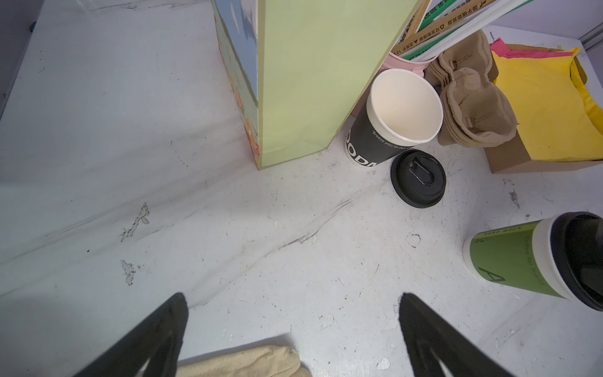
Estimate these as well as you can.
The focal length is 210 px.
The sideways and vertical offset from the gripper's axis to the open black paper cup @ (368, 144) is 0.09m to the right and 0.01m up.
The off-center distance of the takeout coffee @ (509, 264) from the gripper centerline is 0.26m to the right.
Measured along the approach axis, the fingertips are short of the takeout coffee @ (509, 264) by 0.13m.
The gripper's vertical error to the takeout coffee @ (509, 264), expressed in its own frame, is 0.11m down.
